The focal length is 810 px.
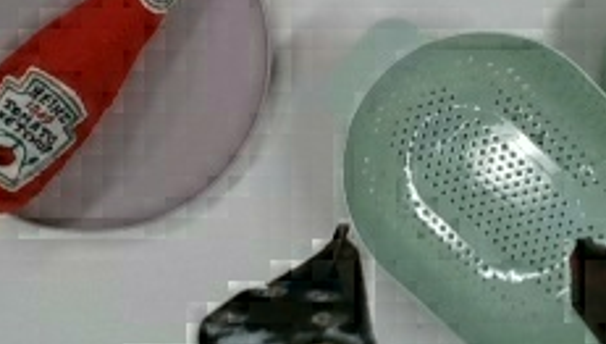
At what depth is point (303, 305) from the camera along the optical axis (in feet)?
0.428

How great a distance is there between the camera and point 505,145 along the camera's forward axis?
1.761 feet

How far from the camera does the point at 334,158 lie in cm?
57.0

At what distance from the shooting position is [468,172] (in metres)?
0.540

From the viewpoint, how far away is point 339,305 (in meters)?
0.128

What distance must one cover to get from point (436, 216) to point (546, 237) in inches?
2.93

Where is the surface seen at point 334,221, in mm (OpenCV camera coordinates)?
(22, 35, 573)

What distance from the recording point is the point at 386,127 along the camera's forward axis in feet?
1.744

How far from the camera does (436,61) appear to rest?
0.522 m

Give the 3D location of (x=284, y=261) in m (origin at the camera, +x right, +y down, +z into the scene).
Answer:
(-0.013, 0.063, 0.575)

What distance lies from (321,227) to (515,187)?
0.447 feet

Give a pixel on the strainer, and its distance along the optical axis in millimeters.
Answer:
(518, 174), 538 millimeters

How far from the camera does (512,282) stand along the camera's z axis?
53.9cm

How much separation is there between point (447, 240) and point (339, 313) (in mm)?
426
